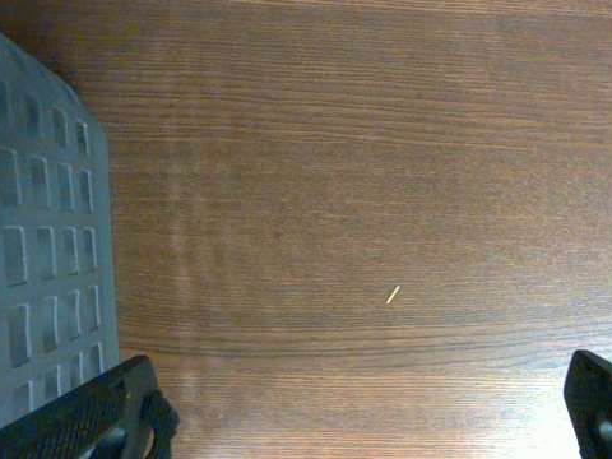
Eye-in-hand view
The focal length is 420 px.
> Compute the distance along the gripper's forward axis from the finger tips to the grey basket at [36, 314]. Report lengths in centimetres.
10.4 centimetres.
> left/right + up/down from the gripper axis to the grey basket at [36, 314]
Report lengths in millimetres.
174 millimetres left, 63 millimetres down.
